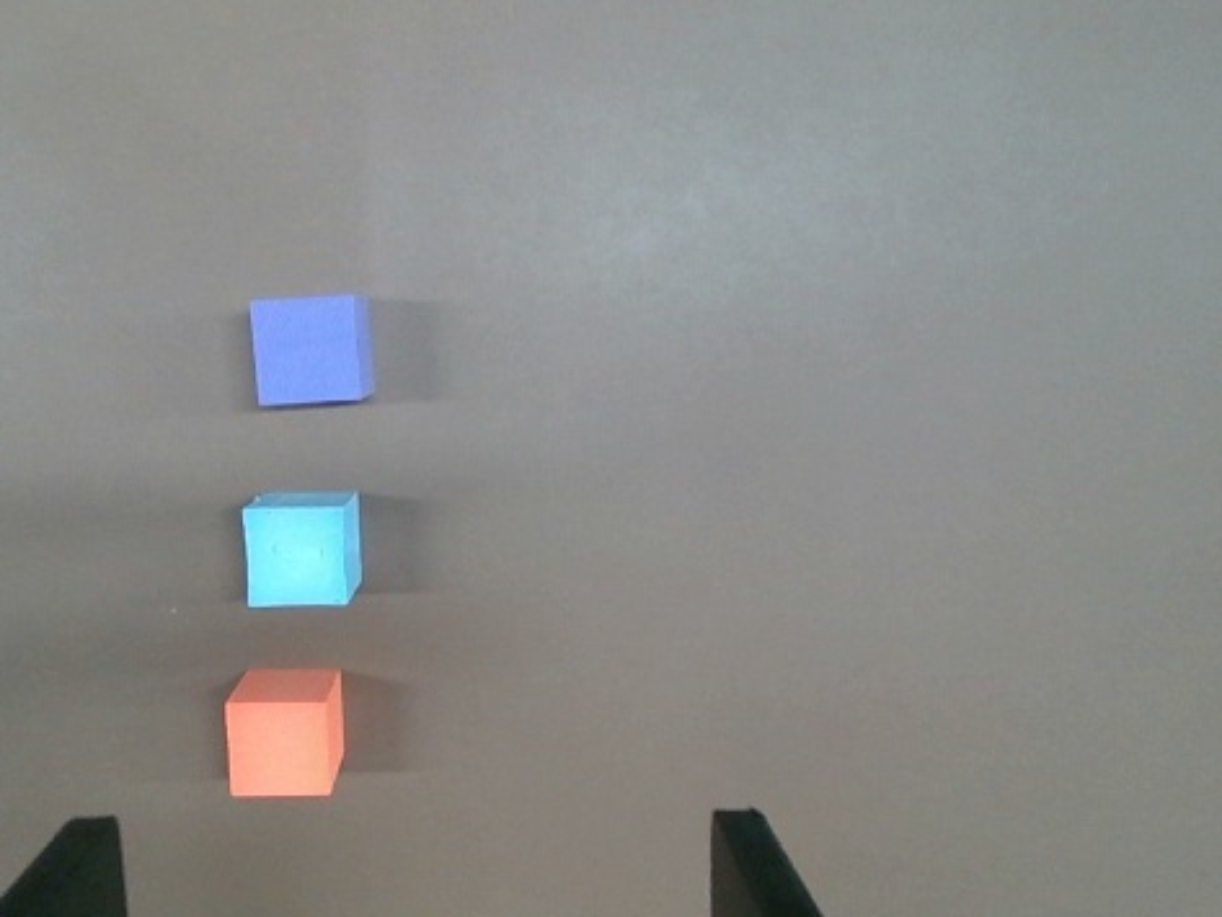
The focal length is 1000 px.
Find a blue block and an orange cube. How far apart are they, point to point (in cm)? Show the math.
Blue block: at (303, 538), depth: about 58.4 cm
Orange cube: at (285, 719), depth: about 61.0 cm
Difference in the image plane: about 11.4 cm
Depth difference = 61.0 - 58.4 = 2.6 cm
Total distance = sqrt(difference in the image plane^2 + depth difference^2) = sqrt(11.4^2 + 2.6^2) = 11.7 cm
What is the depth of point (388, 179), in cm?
61.7
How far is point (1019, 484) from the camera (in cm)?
63.3
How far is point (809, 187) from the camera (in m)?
0.61
